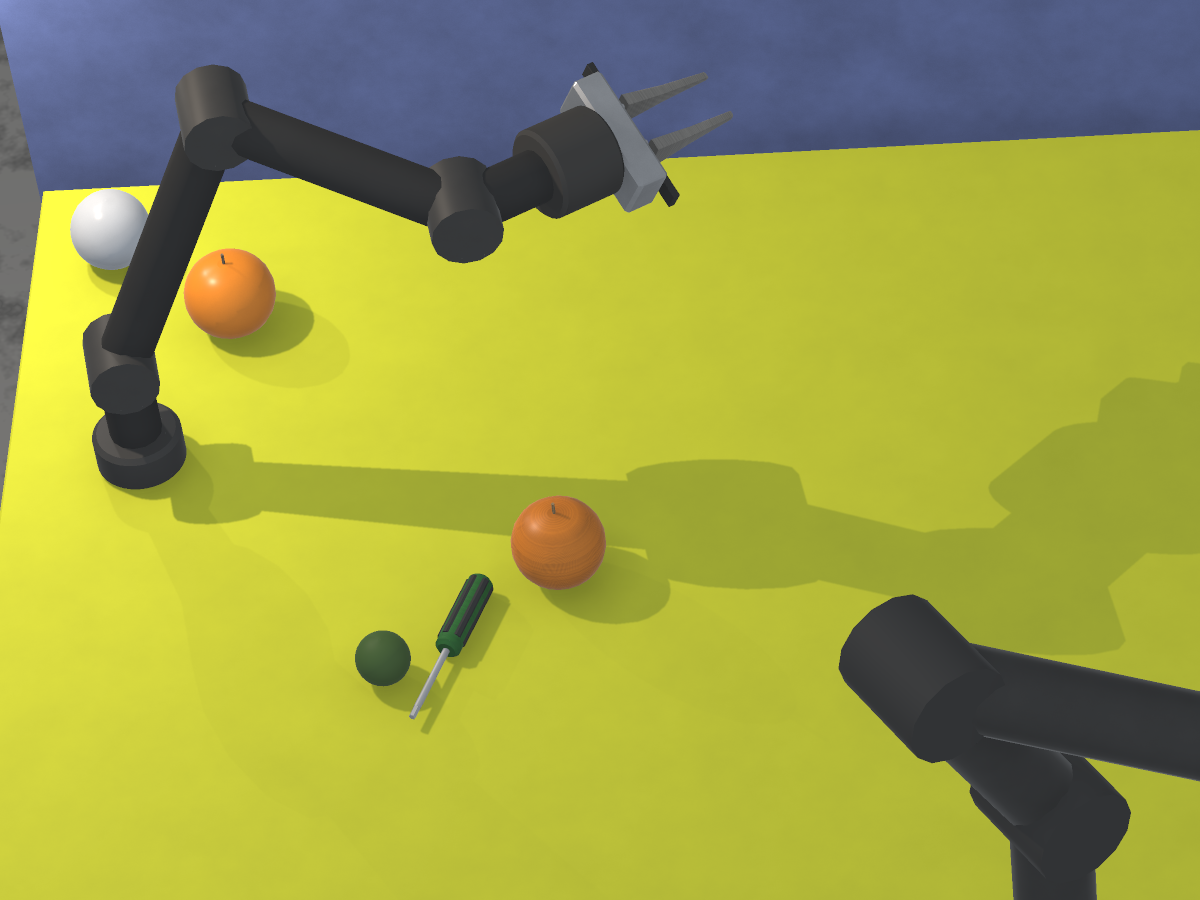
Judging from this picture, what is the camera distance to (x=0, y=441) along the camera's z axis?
5553mm

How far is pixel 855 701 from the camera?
414.3 centimetres

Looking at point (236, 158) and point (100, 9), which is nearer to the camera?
point (236, 158)

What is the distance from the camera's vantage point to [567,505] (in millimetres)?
4220

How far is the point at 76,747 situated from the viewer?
4.185 meters

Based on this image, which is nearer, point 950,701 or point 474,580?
point 950,701

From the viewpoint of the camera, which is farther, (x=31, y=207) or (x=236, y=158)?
(x=31, y=207)

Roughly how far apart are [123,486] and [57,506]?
2.16 inches

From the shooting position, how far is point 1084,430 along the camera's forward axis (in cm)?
431.5

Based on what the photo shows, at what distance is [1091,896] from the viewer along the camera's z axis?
12.650ft

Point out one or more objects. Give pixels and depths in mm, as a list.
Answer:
- ball (382, 658): 4168 mm

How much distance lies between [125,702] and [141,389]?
255 millimetres

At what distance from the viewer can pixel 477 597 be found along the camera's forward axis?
4.226 meters

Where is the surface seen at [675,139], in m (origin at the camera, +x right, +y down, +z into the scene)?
(0.058, -0.237, 4.179)

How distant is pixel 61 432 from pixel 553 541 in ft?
1.518

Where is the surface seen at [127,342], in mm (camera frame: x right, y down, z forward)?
(-368, -84, 4270)

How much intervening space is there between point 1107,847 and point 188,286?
3.371 ft

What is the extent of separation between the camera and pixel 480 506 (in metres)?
4.320
